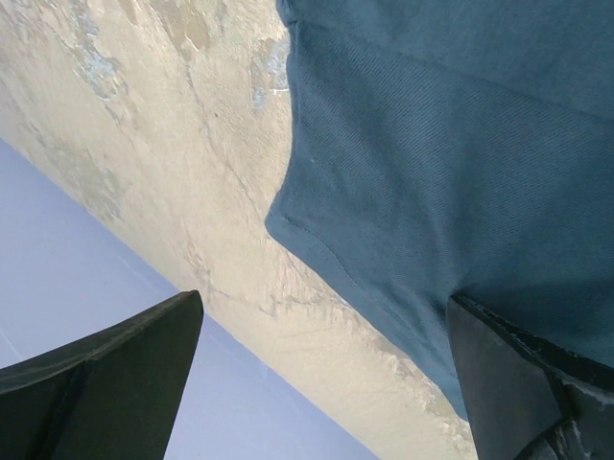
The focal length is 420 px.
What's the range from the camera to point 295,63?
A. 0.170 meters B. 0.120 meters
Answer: B.
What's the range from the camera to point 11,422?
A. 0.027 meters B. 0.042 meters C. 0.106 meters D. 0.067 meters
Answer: D.
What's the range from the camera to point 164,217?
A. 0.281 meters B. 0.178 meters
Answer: A.
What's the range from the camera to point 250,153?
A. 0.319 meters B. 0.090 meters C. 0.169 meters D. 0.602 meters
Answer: C.
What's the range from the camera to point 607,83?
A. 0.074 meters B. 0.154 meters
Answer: A.
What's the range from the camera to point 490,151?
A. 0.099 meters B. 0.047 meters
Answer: A.
